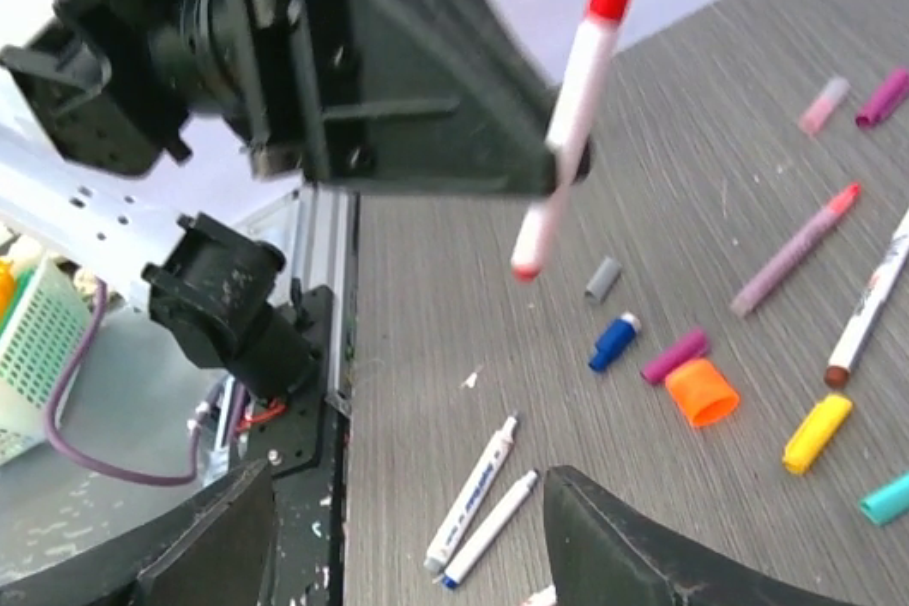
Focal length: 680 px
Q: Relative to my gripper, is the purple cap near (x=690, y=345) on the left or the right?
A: Right for the purple cap near (x=690, y=345).
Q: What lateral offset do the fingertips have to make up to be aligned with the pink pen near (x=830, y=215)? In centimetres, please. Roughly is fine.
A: From here, 24 centimetres right.
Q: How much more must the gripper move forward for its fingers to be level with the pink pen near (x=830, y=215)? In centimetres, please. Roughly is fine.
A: I'd say 25 centimetres.
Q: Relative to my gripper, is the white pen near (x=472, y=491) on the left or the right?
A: Right, I think.
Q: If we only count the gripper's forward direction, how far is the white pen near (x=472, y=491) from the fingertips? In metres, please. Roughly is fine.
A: About 0.13 metres.
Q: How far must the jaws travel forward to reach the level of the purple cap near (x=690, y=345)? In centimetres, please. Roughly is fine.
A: About 18 centimetres.
